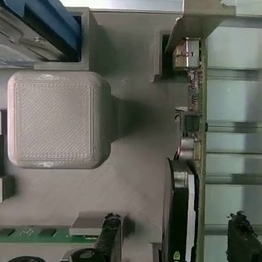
What's the grey block @ x=59, y=119's width?
Looks like 3.0 centimeters.
